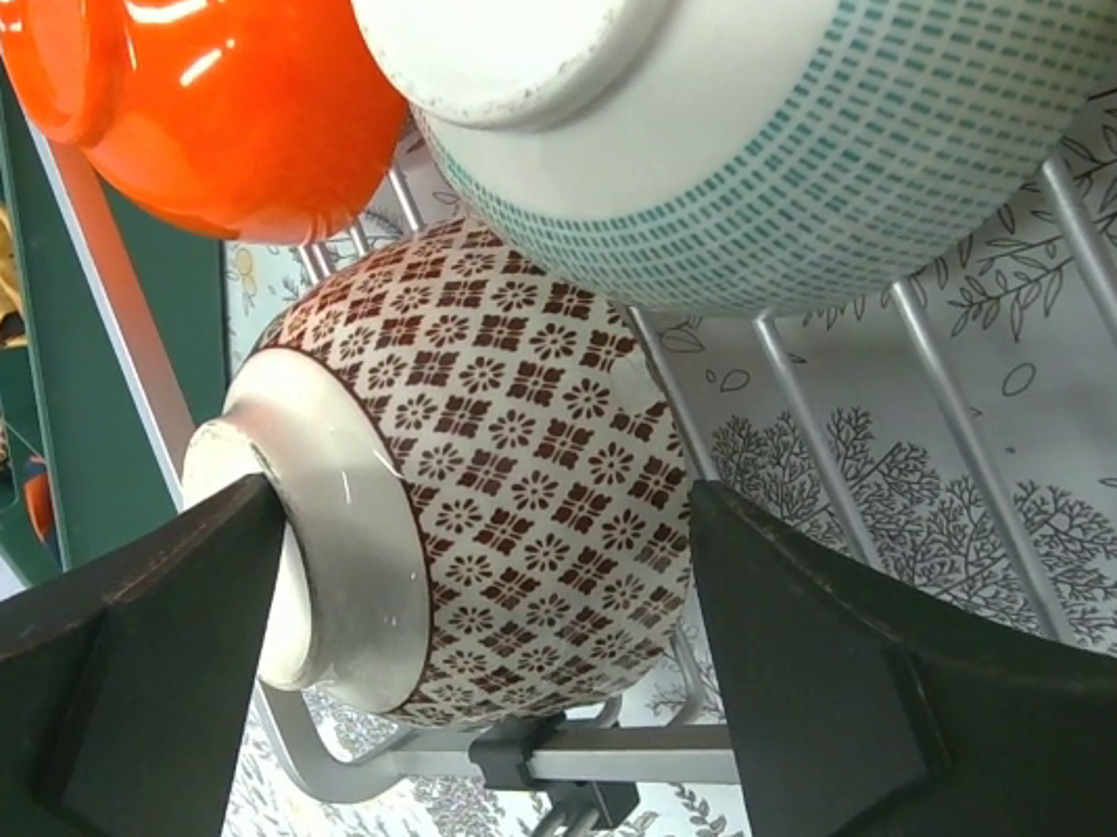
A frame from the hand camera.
Say the orange bowl seen at (182, 44) is blown leftward. Does it drift toward the edge or the middle of the image? -> the edge
Pulling the orange bowl seen at (182, 44) toward the side edge of the photo it's farthest from: left or right? -> right
